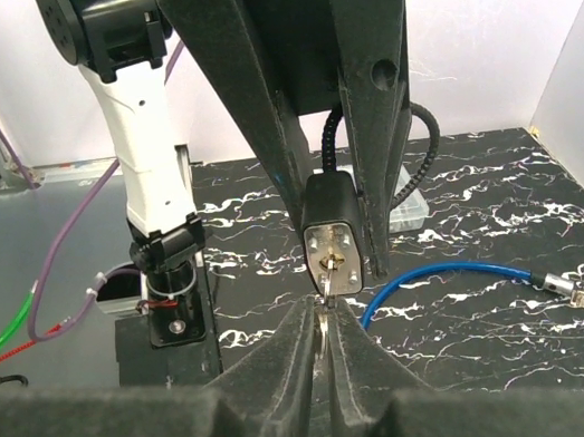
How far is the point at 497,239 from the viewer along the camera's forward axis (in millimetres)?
771

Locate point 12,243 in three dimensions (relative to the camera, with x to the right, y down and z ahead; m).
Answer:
(-0.413, 0.038, 0.743)

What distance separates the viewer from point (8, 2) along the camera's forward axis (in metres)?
0.70

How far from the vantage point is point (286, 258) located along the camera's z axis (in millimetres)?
733

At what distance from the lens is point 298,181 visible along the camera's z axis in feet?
0.58

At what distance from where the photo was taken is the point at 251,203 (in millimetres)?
820

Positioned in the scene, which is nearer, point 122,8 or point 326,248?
point 326,248

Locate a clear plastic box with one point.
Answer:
[409,207]

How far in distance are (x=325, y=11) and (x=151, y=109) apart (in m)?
0.34

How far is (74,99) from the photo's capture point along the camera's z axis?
0.81 m

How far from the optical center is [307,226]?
15.3 centimetres

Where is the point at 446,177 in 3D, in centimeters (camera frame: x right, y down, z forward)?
(28.6, -7.5, 88.2)

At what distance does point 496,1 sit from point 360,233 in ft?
2.78

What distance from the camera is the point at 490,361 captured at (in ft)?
2.00

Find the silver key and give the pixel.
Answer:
(323, 330)

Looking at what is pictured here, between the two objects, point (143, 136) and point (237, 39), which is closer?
point (237, 39)

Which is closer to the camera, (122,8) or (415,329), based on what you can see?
(122,8)

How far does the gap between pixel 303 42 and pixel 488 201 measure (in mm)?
748

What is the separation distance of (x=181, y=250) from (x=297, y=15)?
1.481 feet
